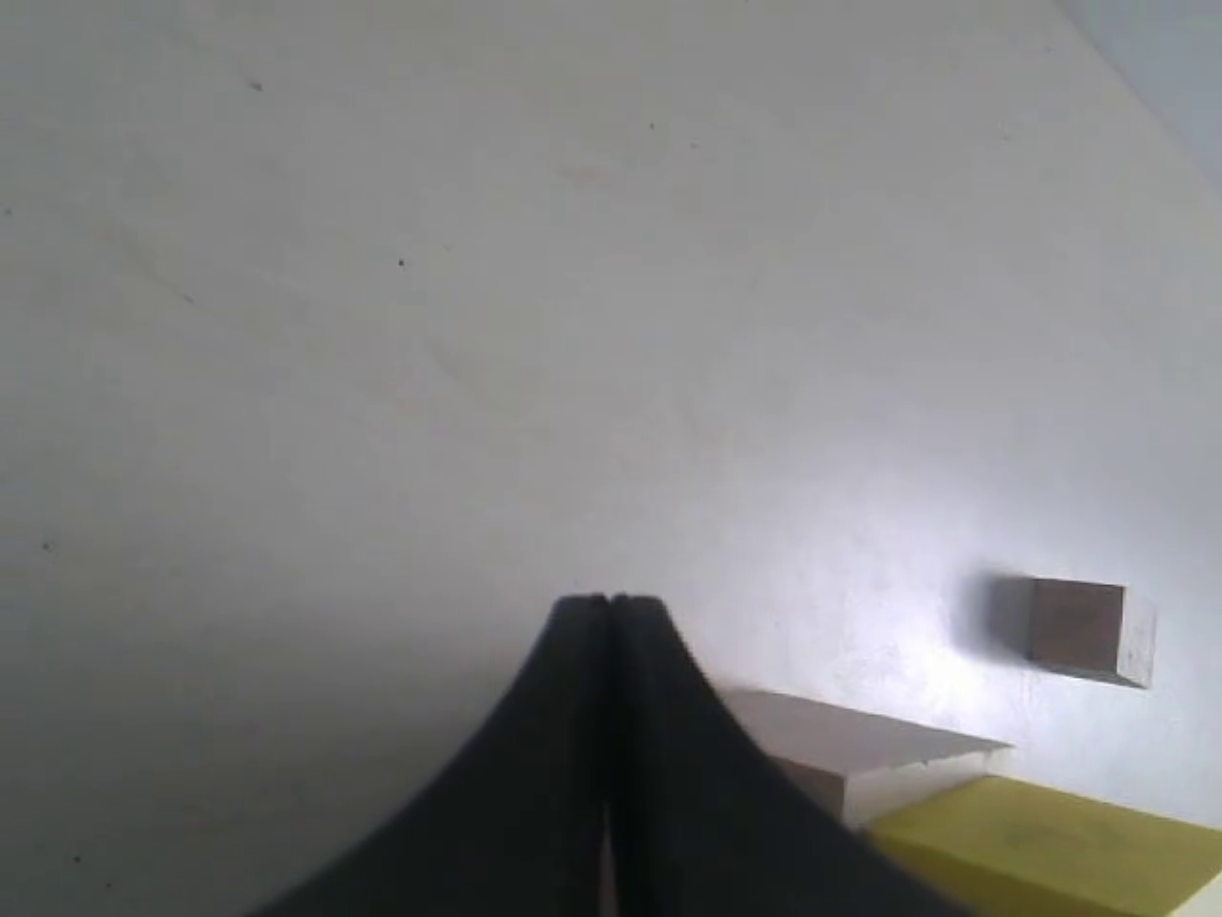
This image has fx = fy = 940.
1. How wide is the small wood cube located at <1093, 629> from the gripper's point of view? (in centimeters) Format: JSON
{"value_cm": 5}
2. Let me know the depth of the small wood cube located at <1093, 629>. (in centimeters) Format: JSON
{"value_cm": 42}
